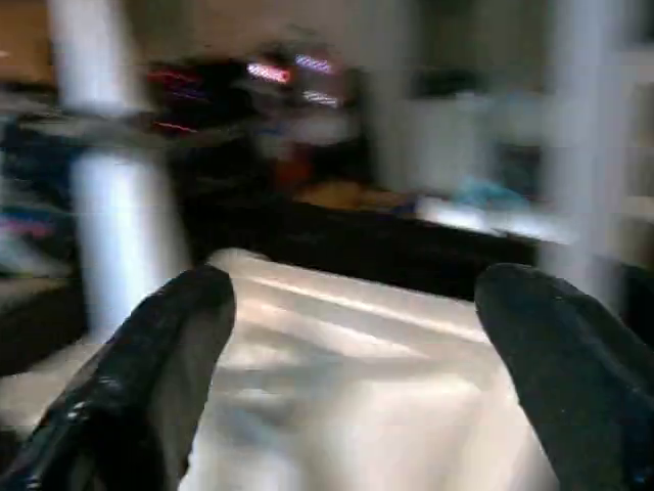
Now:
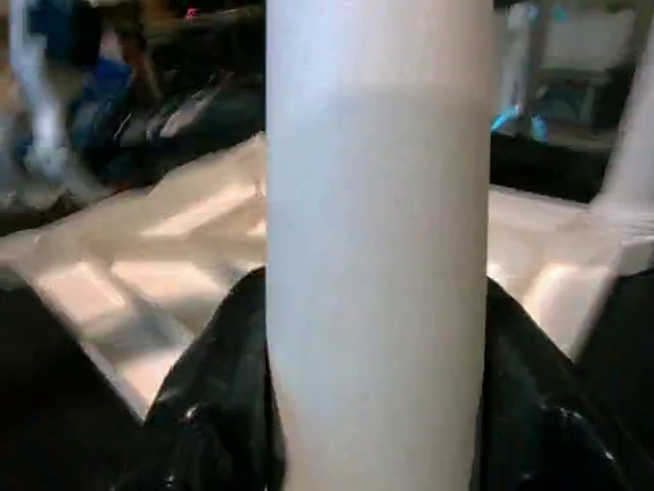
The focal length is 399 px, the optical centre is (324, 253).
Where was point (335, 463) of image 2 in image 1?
out of view
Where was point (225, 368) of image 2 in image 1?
on the gripper
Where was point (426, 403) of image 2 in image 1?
out of view
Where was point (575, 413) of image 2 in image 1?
on the gripper
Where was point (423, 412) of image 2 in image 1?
out of view
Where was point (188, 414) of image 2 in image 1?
on the gripper
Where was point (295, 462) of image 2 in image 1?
out of view
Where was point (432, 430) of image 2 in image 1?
out of view
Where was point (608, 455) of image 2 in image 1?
on the gripper
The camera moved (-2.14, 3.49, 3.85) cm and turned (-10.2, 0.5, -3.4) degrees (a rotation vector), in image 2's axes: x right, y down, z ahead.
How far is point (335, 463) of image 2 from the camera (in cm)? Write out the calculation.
In image 1: out of view, so can't triangulate
Depth ≈ 6.9 cm
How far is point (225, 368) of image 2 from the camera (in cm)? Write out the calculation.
In image 1: it moves with the camera, so can't triangulate
Depth ≈ 6.5 cm
